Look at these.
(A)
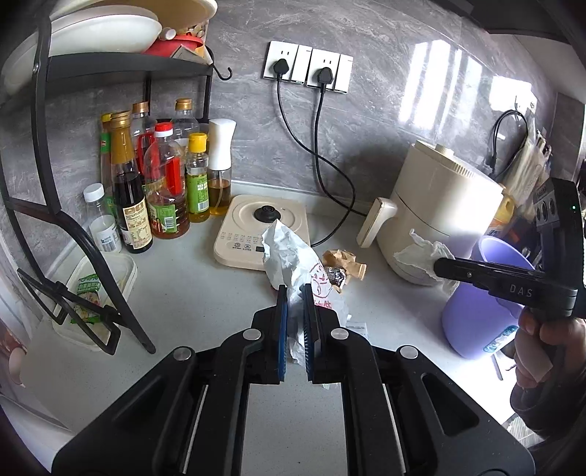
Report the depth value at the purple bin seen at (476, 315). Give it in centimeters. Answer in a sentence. The purple bin seen at (476, 315) lies at roughly 24.0 centimetres from the camera.
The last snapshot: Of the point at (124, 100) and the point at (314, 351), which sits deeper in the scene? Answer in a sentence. Checking the point at (124, 100) against the point at (314, 351), the farther from the camera turns out to be the point at (124, 100).
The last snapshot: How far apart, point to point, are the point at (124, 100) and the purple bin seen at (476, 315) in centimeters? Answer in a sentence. The point at (124, 100) and the purple bin seen at (476, 315) sit about 74.5 centimetres from each other.
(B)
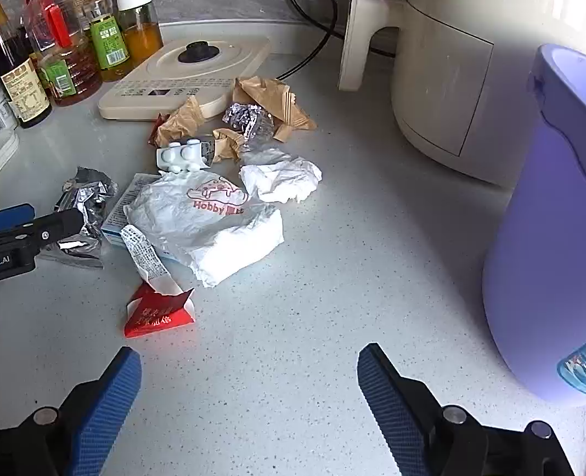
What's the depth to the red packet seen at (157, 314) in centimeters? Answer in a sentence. Seen from the camera, the red packet seen at (157, 314) lies at a depth of 18.5 centimetres.
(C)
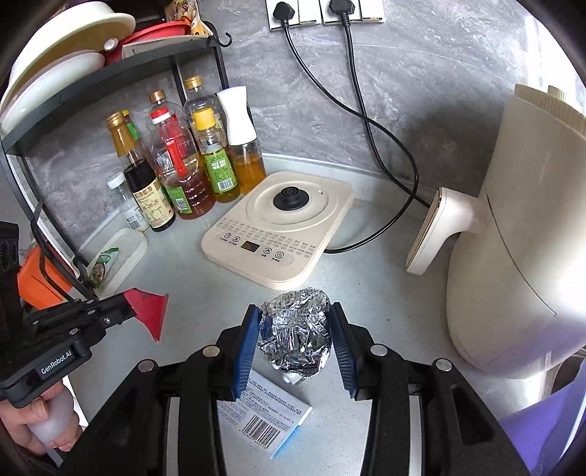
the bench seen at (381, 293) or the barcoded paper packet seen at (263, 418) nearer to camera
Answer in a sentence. Of the bench seen at (381, 293) and the barcoded paper packet seen at (263, 418), nearest the camera position is the barcoded paper packet.
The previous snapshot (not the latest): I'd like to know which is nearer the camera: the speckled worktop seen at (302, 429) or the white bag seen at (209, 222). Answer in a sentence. When the speckled worktop seen at (302, 429) and the white bag seen at (209, 222) are compared by distance to the camera, the closer is the speckled worktop.
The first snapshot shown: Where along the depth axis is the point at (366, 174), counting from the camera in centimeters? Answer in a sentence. Along the camera's viewing axis, the point at (366, 174) is 51.5 centimetres out.
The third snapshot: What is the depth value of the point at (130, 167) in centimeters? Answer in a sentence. The point at (130, 167) is at a depth of 29.5 centimetres.
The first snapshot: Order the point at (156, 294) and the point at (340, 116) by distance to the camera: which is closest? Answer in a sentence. Of the point at (156, 294) and the point at (340, 116), the camera is closer to the point at (156, 294).
